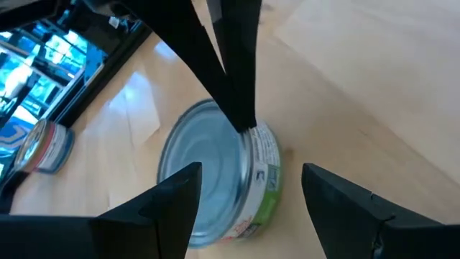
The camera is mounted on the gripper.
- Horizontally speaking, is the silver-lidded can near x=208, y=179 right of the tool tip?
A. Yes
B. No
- B
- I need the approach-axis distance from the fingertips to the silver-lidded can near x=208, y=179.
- 15 mm
